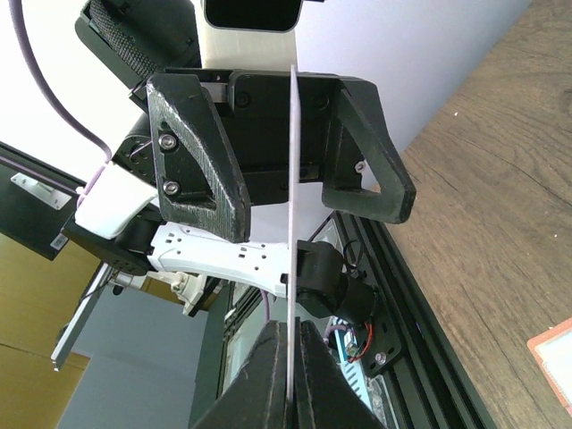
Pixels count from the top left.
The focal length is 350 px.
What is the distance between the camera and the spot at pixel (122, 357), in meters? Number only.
3.274

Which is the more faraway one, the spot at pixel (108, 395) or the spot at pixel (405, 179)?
spot at pixel (108, 395)

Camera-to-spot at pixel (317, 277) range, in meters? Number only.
0.448

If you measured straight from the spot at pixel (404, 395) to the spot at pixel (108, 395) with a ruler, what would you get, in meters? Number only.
3.378

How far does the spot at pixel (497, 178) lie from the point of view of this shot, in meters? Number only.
0.435

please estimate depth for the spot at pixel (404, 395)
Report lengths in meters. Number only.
0.402

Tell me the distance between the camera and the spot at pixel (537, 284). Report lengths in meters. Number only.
0.333

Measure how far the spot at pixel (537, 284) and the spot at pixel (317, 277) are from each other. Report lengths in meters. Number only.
0.233

